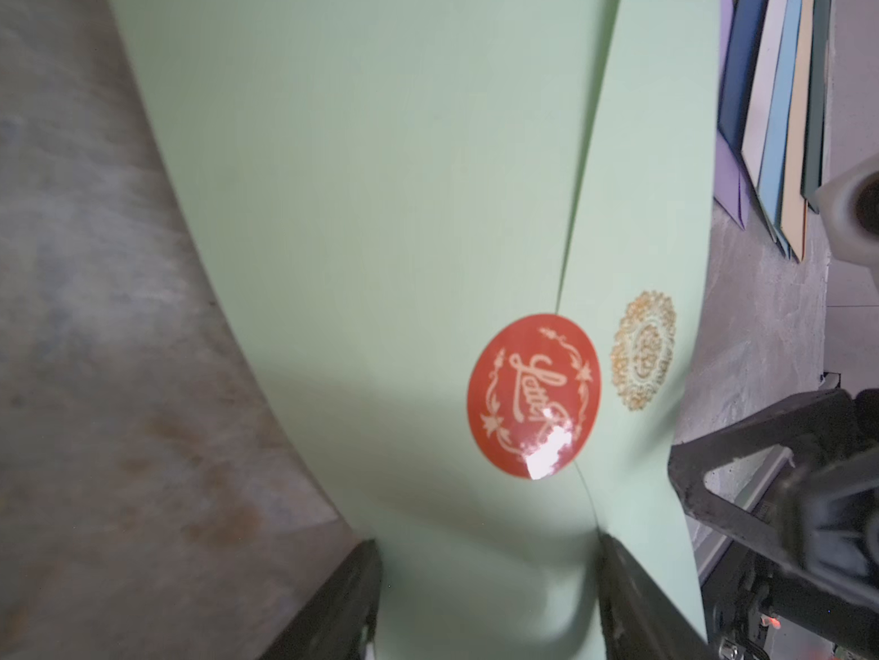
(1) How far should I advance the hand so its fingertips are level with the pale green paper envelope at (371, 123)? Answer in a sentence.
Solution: Along where the gripper points, the separation between its tips and the pale green paper envelope at (371, 123) is 0.7 cm.
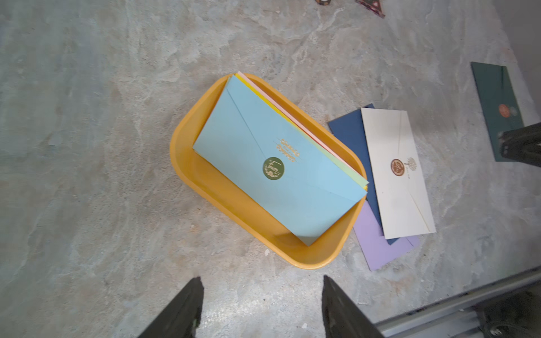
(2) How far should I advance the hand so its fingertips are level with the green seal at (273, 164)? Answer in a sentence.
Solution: Along where the gripper points, the separation between its tips and the green seal at (273, 164) is 17.1 cm.
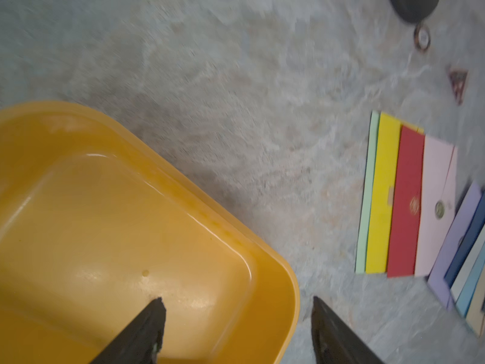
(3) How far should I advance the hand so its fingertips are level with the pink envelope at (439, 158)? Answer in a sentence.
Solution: Along where the gripper points, the separation between its tips and the pink envelope at (439, 158) is 27.7 cm.
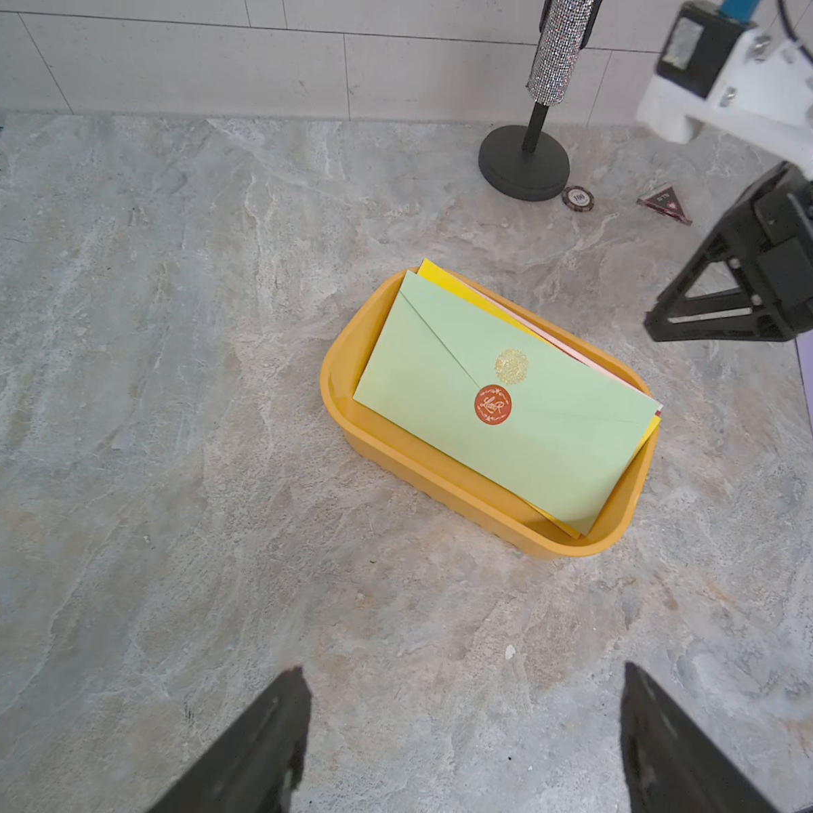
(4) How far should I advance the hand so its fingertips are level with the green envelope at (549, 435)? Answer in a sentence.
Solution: Along where the gripper points, the separation between its tips and the green envelope at (549, 435) is 24.3 cm.
